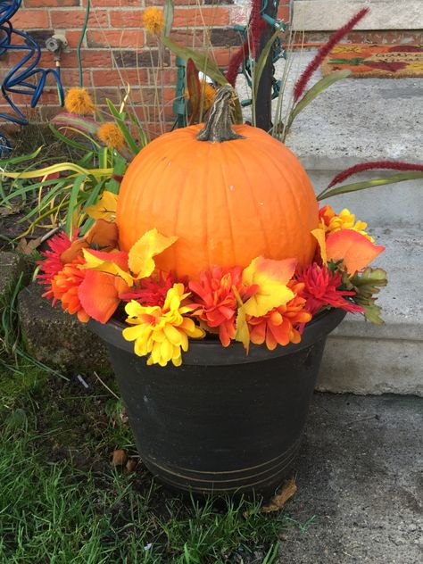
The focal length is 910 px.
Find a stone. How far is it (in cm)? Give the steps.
Position in the image: (59, 335)
Edge pixels: (18, 301), (106, 372)
Size in pixels = √((106 - 18)² + (372 - 301)²) = 113 px
True size ≈ 22.2 cm
Depth = focal length · true size / size in pixels = 910 · 22.2 / 113 = 178.8 cm
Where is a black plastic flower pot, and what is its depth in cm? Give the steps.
Position in the image: (221, 408)
Edge pixels: (130, 418), (311, 397)
Size in pixels = √((311 - 130)² + (418 - 397)²) = 182 px
True size ≈ 27.2 cm
Depth = focal length · true size / size in pixels = 910 · 27.2 / 182 = 136.0 cm
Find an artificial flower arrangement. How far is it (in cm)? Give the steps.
Position in the image: (218, 287)
Edge pixels: (44, 255), (381, 247)
Size in pixels = √((381 - 44)² + (255 - 247)²) = 337 px
True size ≈ 47.1 cm
Depth = focal length · true size / size in pixels = 910 · 47.1 / 337 = 127.2 cm
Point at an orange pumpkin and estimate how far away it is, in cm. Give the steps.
Position in the image: (218, 195)
Edge pixels: (121, 188), (316, 204)
Size in pixels = √((316 - 121)² + (204 - 188)²) = 196 px
True size ≈ 27.4 cm
Depth = focal length · true size / size in pixels = 910 · 27.4 / 196 = 127.2 cm
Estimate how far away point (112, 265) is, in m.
1.239
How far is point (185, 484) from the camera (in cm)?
144.2
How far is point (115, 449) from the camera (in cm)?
161.4
